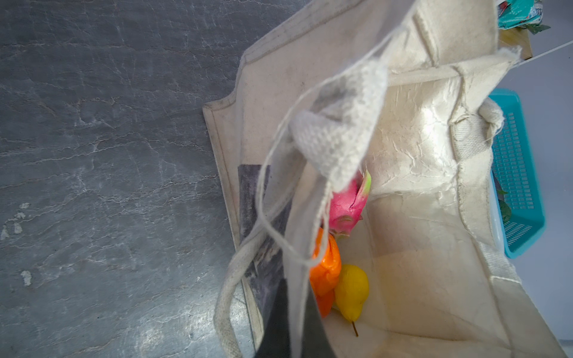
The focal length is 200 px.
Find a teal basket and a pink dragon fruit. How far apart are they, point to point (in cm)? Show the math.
Teal basket: pixel (514, 168), depth ≈ 56.5 cm
Pink dragon fruit: pixel (341, 229), depth ≈ 28.1 cm
Gap across the image ≈ 56.9 cm
Depth gap = 56.5 - 28.1 = 28.4 cm
Total distance = √(gap across the image² + depth gap²) = √(56.9² + 28.4²) = 63.6 cm
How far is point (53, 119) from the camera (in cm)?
22.5
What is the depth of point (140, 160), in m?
0.255
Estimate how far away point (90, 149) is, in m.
0.236
